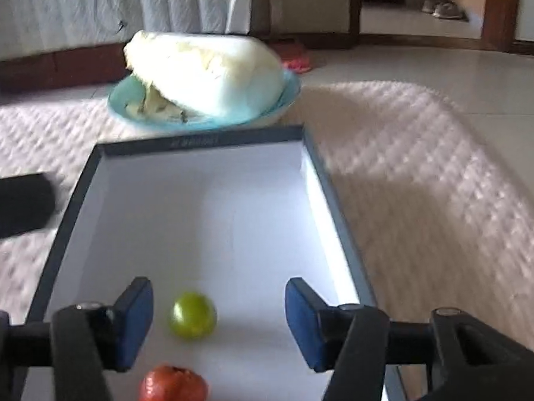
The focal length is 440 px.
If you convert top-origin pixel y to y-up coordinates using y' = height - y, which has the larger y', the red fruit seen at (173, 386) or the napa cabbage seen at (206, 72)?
the napa cabbage

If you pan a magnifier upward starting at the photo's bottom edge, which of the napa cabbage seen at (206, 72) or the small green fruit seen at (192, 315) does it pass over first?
the small green fruit

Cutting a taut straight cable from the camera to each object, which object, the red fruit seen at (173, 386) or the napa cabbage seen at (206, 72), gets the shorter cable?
the red fruit

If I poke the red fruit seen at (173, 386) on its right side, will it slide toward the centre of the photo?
no

